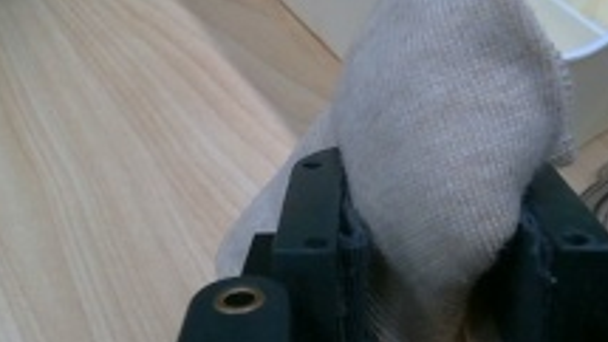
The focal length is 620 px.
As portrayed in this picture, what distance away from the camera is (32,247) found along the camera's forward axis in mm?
231

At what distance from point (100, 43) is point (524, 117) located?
0.834ft

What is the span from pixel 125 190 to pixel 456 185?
0.19 metres

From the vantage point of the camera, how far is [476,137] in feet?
0.26

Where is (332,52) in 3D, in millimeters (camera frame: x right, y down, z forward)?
(14, -55, 285)

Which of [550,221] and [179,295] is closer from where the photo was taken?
[550,221]

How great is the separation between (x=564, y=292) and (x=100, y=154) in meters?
0.22

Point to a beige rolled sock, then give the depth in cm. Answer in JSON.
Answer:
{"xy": [451, 100], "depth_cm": 7.9}

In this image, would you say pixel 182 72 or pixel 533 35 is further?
pixel 182 72

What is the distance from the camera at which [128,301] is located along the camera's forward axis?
216 millimetres

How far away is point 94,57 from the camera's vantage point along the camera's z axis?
0.29 m

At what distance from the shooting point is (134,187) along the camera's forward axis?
0.24 metres

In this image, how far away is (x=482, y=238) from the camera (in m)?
0.08

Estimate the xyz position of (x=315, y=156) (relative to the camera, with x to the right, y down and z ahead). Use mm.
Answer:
(2, -2, 97)

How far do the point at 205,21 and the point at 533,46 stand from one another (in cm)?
24.4

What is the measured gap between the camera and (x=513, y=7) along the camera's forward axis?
0.08m

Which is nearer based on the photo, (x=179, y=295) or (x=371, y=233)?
(x=371, y=233)

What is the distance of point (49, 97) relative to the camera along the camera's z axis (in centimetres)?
27.5
